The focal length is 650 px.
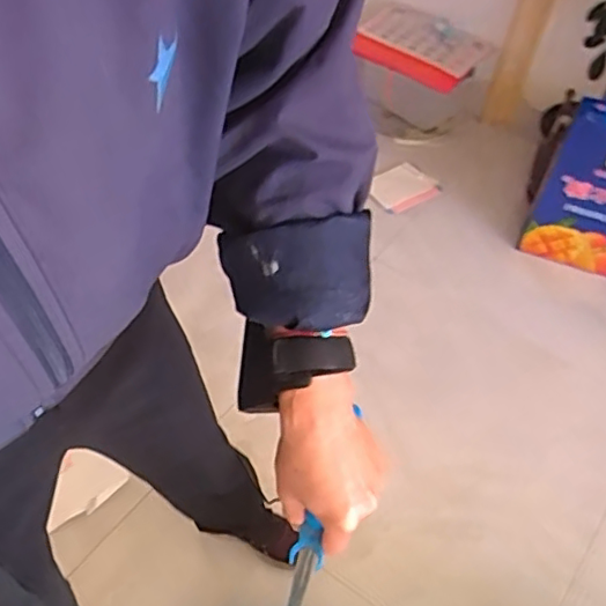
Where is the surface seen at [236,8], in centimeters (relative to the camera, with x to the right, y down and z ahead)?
(-2.6, -11.2, 27.5)

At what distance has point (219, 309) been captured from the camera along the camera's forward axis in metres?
1.52

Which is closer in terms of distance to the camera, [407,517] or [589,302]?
[407,517]

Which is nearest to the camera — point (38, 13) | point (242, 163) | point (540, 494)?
point (38, 13)

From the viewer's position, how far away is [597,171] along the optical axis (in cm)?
155.4

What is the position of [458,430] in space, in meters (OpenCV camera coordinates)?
(0.345, 0.287, 1.410)

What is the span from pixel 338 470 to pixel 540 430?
3.616ft

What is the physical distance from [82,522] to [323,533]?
914mm

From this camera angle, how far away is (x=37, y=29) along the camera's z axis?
20.8 centimetres

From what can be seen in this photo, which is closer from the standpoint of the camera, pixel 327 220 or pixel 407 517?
pixel 327 220

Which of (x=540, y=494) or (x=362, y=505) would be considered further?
(x=540, y=494)

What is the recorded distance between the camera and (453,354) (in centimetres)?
153.5

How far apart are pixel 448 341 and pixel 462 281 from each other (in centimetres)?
22.4

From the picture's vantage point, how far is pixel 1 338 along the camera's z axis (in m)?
0.26

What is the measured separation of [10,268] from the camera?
0.25m

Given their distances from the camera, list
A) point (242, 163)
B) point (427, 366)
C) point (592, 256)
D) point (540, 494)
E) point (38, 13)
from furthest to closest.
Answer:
point (592, 256)
point (427, 366)
point (540, 494)
point (242, 163)
point (38, 13)

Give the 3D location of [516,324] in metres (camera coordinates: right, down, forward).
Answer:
(0.520, 0.060, 1.592)

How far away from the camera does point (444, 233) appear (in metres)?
1.86

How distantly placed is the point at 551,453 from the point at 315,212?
1.16 metres

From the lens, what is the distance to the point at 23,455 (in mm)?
554

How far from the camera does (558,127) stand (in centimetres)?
177.8

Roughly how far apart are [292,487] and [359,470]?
49mm

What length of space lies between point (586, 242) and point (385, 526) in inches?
34.80
